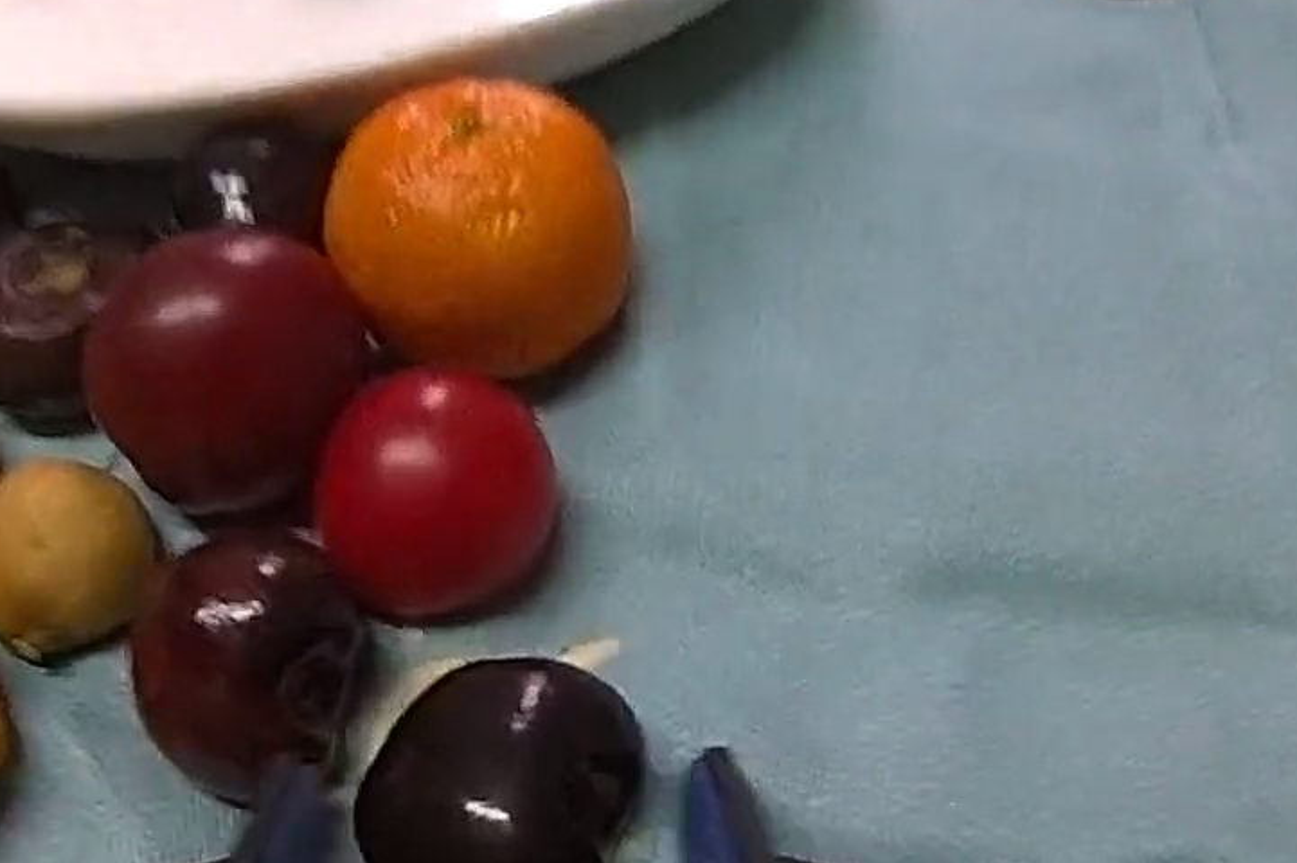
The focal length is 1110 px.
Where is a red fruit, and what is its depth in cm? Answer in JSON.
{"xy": [432, 468], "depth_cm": 13.4}
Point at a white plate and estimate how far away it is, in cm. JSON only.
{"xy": [33, 20], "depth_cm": 25.9}
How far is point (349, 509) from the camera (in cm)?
13.6
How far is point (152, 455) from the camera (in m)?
0.145
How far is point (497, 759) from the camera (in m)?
0.111
